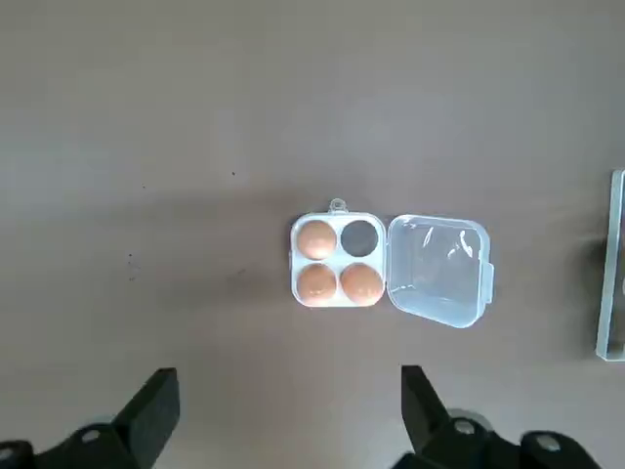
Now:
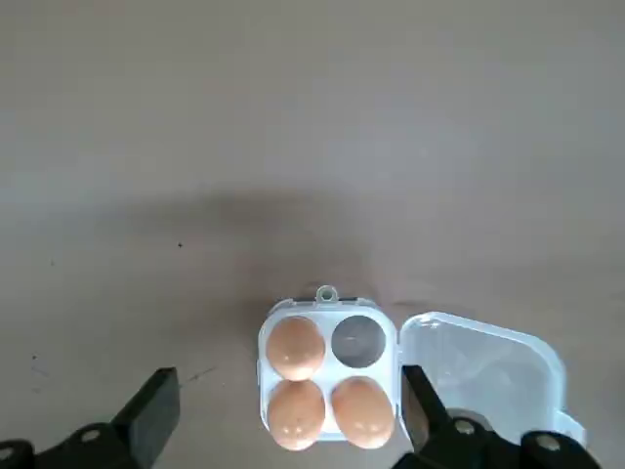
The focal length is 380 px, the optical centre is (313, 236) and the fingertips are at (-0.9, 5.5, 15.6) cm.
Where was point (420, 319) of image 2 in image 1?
[402, 219]
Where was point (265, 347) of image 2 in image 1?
[295, 241]
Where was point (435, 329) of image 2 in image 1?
[413, 228]
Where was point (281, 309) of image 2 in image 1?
[306, 216]
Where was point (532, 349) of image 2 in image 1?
[472, 229]
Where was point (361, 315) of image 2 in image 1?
[361, 219]
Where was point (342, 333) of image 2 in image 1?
[348, 233]
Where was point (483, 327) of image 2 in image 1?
[443, 221]
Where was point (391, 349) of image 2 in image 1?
[381, 242]
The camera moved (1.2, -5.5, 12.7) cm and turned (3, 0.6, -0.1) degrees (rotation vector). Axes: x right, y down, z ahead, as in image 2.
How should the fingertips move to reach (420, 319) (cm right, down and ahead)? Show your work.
Same point in image 1: (402, 219)
Lens distortion: small
Corrected for the turn = (402, 219) rotated by (-3, -0.6, 0.1) degrees = (398, 239)
Parallax in y = 239 − 319 = -80 px
Pixels from centre = 239 − 236 = 3 px
Depth = (focal length × move down − pixels from centre × move ahead) / parallax = (380 × (-5.5) − 3 × 12.7) / (-80) = (-2090 − 38.1) / (-80) = -2128.1 / (-80) = 26.6 cm
Right of the camera = (x − centre x) × depth / focal length = (420 − 313) × 26.6 / 380 = 7.5 cm
Down from the camera = (y − centre y) × depth / focal length = (319 − 236) × 26.6 / 380 = 5.8 cm
From the fingertips = (right, down, depth) − fingertips = (7.5, 5.8, 26.6) − (-0.9, 5.5, 15.6) = (8.4, 0.3, 11.0) cm
Would the fingertips close on that exact spot? no
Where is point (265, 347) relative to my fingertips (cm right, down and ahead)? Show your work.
Same point in image 1: (295, 241)
Lens distortion: small
Corrected for the turn = (295, 241) rotated by (-3, -0.6, 0.1) degrees = (291, 261)
Parallax in y = 261 − 347 = -86 px
Pixels from centre = 261 − 236 = 25 px
Depth = (focal length × move down − pixels from centre × move ahead) / parallax = (380 × (-5.5) − 25 × 12.7) / (-86) = (-2090 − 317.5) / (-86) = -2407.5 / (-86) = 28.0 cm
Right of the camera = (x − centre x) × depth / focal length = (265 − 313) × 28.0 / 380 = -3.5 cm
Down from the camera = (y − centre y) × depth / focal length = (347 − 236) × 28.0 / 380 = 8.2 cm
From the fingertips = (right, down, depth) − fingertips = (-3.5, 8.2, 28.0) − (-0.9, 5.5, 15.6) = (-2.6, 2.7, 12.4) cm
Would the fingertips close on that exact spot? no
